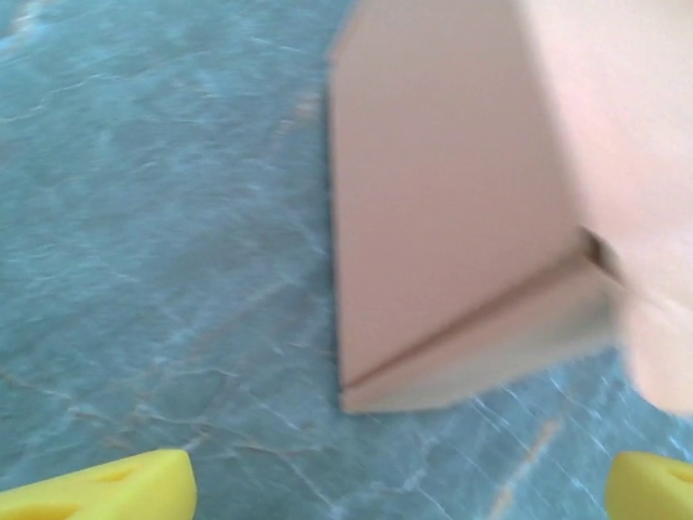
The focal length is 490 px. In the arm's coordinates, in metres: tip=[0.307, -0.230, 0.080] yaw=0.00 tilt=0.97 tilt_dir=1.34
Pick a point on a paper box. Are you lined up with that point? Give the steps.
Paper box: at (461, 204)
Spot straight below the gripper: (334, 503)
Gap right in the image ≈ 0.012 m
Gap up in the image ≈ 0.056 m
Image right, in the arm's axes = (cos(yaw), sin(yaw)) = (cos(0.00), sin(0.00)) = (1.000, 0.000)
Image up, in the arm's axes = (-sin(yaw), cos(yaw)) = (0.000, 1.000)
Move = gap right × image right + gap up × image up = 0.012 × (1.000, 0.000) + 0.056 × (0.000, 1.000) = (0.012, 0.056) m
Target = tip + move = (0.307, -0.230) + (0.012, 0.056) = (0.319, -0.174) m
Distance to move = √(0.012² + 0.056²) = 0.057 m
Lined up (within 0.02 m)? 0.057 ≥ 0.02, so no
